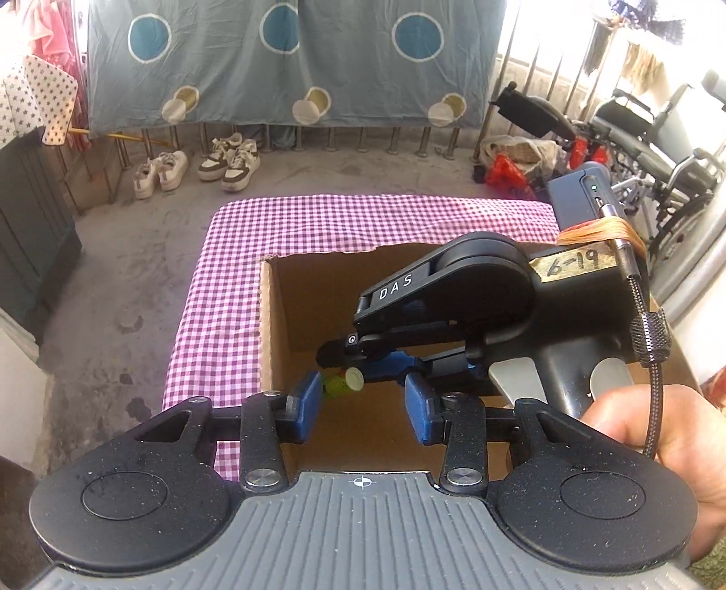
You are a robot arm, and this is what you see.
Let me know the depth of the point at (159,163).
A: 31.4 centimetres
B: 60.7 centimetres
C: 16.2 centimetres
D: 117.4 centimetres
D
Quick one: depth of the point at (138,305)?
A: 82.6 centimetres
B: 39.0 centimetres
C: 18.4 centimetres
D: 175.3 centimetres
A
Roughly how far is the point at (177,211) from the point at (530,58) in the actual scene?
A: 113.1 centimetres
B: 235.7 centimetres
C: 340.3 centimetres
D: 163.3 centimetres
D
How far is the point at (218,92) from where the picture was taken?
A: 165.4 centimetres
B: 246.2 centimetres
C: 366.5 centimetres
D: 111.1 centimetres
D
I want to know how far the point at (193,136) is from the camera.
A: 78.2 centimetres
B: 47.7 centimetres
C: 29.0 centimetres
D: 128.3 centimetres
D
